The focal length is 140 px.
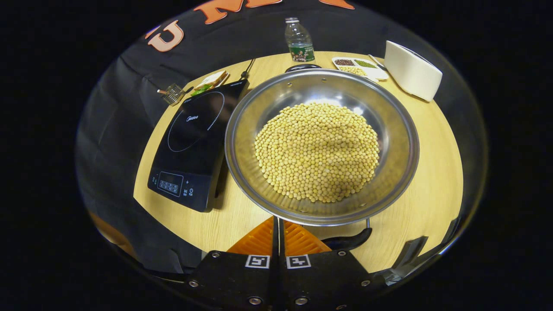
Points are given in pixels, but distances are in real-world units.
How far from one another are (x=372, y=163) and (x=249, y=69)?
456 mm

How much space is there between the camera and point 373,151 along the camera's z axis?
15.4cm

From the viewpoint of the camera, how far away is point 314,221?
0.340ft

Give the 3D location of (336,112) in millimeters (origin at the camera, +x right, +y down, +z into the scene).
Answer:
(92, -82, 189)

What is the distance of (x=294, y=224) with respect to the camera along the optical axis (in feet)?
0.38

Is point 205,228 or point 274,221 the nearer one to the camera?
point 274,221

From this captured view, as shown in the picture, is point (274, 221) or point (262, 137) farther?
point (262, 137)

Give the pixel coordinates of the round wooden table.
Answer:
(432, 190)

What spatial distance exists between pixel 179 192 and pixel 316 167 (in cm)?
20.6

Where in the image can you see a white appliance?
(412, 71)

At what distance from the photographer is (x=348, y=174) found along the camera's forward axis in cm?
15.4

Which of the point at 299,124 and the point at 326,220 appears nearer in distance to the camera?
the point at 326,220

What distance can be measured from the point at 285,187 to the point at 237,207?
8.2cm

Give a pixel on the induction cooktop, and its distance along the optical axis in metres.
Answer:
(194, 142), 0.204 metres

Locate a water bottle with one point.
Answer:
(299, 41)

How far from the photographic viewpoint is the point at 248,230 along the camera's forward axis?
0.553 feet

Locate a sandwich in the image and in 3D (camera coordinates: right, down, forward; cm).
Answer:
(209, 82), at (-20.3, -26.2, 32.1)

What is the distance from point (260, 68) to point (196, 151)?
1.154ft

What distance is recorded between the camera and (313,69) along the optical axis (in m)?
0.16

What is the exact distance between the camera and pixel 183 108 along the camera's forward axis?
0.28 m

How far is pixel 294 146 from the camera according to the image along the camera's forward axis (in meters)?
0.19

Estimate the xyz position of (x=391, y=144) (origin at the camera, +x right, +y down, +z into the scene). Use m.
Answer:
(0.153, -0.021, 0.138)
